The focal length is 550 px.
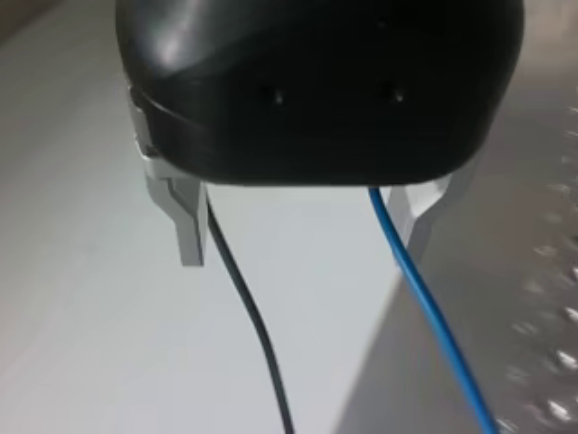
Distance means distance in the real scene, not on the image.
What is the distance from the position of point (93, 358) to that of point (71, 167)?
70.0cm

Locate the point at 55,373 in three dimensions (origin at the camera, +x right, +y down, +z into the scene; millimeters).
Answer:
(-461, 308, 1053)

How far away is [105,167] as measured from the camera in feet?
5.060

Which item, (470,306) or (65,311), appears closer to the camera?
(470,306)

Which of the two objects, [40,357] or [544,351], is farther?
[40,357]

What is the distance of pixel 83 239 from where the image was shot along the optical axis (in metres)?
1.330

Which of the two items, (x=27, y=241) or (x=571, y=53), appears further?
(x=27, y=241)

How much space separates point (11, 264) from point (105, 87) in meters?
0.802

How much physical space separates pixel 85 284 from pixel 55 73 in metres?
1.117

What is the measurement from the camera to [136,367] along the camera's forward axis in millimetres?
1034

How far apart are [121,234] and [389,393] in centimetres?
121.3

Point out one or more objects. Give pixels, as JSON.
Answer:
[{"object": "blue cable", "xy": [430, 317]}, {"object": "black cable", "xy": [253, 308]}]

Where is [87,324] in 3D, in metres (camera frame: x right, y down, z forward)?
(-0.425, 0.227, 1.132)

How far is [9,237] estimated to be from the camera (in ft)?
4.523

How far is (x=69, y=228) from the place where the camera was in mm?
1368

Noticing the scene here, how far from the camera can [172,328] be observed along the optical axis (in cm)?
109.2

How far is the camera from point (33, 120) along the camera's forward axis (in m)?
1.782

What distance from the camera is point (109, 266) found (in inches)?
49.17
